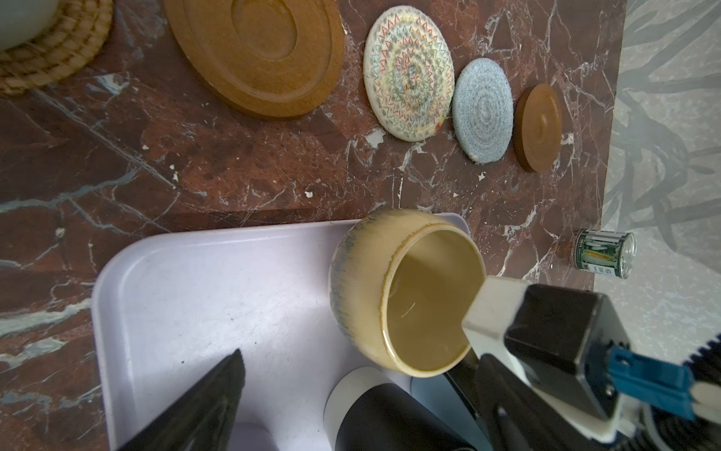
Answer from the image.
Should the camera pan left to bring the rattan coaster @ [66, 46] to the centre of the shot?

yes

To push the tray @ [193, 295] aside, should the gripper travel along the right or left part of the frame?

left

